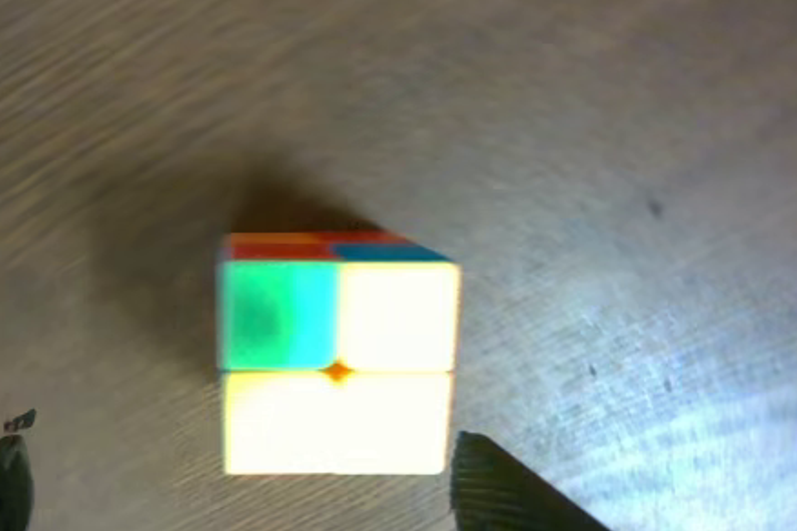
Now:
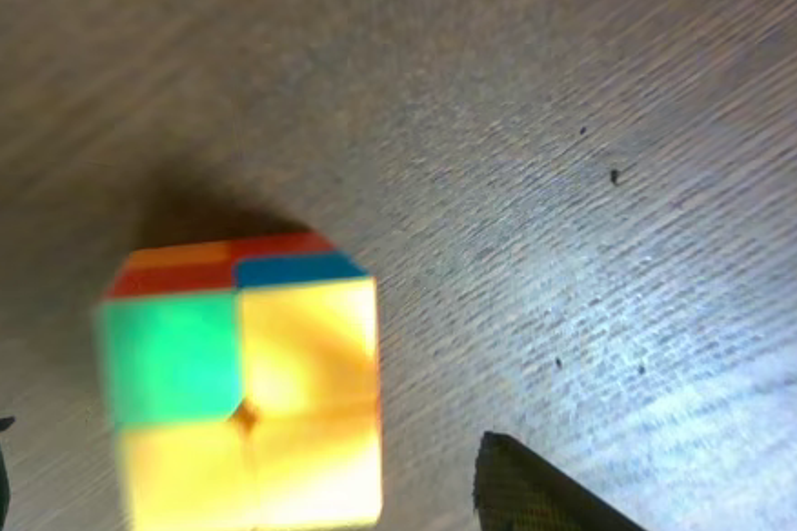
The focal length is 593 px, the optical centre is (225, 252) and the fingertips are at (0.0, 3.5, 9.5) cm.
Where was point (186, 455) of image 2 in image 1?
[283, 399]
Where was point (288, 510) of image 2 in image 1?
[365, 456]
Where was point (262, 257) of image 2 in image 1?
[353, 243]
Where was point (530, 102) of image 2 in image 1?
[588, 139]
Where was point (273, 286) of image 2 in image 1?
[372, 262]
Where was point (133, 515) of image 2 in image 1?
[227, 449]
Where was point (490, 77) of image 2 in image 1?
[554, 113]
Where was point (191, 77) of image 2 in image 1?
[294, 88]
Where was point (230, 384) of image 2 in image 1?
[327, 341]
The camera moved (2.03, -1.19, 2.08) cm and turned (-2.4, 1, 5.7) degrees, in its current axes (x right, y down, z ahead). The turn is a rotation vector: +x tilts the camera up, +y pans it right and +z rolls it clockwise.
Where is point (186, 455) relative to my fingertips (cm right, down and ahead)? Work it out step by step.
Same point in image 1: (283, 399)
Lens distortion: small
With the camera's turn undone = (283, 399) rotated by (2.4, -1, -5.7) degrees = (285, 367)
Shift in x = 285 − 186 = 99 px
Pixels from centre = 285 − 225 = 60 px
Depth = (focal length × move right − pixels from centre × move ahead) / shift = (593 × 2.03 − 60 × 2.08) / 99 = (1203.79 − 124.8) / 99 = 1078.99 / 99 = 10.9 cm
Right of the camera = (x − centre x) × depth / focal length = (186 − 225) × 10.9 / 593 = -0.7 cm
Down from the camera = (y − centre y) × depth / focal length = (455 − 252) × 10.9 / 593 = 3.7 cm
Offset = (right, down, depth) − fingertips = (-0.7, 3.7, 10.9) − (0.0, 3.5, 9.5) = (-0.7, 0.2, 1.4) cm
Between the fingers? maybe
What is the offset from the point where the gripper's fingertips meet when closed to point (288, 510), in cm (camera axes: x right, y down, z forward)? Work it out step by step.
Same point in image 1: (365, 456)
Lens distortion: small
With the camera's turn undone = (365, 456) rotated by (2.4, -1, -5.7) degrees = (370, 414)
Shift in y = 414 − 510 = -96 px
Pixels from centre = 414 − 252 = 162 px
Depth = (focal length × move down − pixels from centre × move ahead) / shift = (593 × (-1.19) − 162 × 2.08) / (-96) = (-705.67 − 336.96) / (-96) = -1042.63 / (-96) = 10.9 cm
Right of the camera = (x − centre x) × depth / focal length = (288 − 225) × 10.9 / 593 = 1.2 cm
Down from the camera = (y − centre y) × depth / focal length = (510 − 252) × 10.9 / 593 = 4.7 cm
Offset = (right, down, depth) − fingertips = (1.2, 4.7, 10.9) − (0.0, 3.5, 9.5) = (1.2, 1.2, 1.4) cm
Between the fingers? maybe
